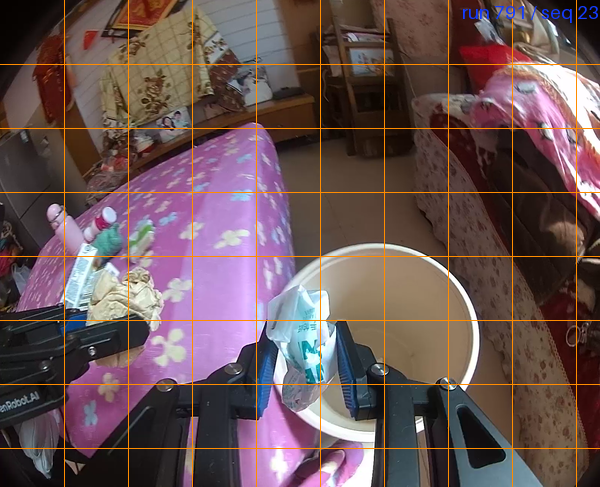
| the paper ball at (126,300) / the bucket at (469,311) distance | 338 millimetres |
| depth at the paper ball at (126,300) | 103 millimetres |
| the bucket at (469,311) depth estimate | 231 millimetres |
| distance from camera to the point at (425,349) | 372 millimetres |
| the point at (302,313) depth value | 95 millimetres |
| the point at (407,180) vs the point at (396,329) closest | the point at (396,329) |
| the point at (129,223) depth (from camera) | 407 millimetres |
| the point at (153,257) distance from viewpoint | 292 millimetres |
